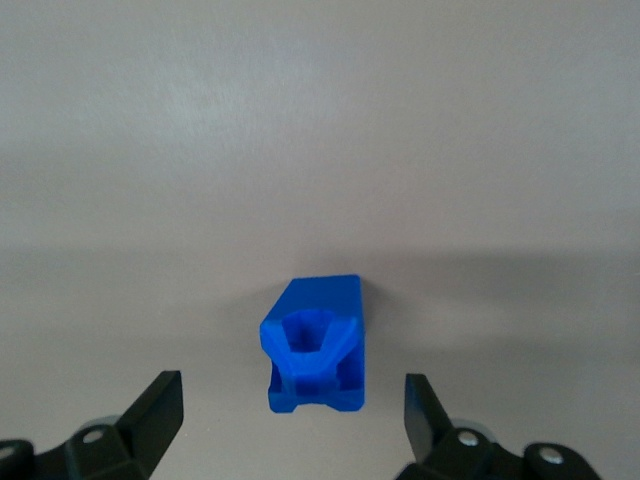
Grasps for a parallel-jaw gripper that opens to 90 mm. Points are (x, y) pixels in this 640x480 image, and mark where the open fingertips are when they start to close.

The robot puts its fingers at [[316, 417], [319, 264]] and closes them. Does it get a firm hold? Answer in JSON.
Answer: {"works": true}

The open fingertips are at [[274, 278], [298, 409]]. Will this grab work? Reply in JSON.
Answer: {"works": true}

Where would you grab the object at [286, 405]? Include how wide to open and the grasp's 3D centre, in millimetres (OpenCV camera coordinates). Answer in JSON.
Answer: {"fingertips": [[249, 346], [385, 342]], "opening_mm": 70, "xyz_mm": [-4, 53, 197]}

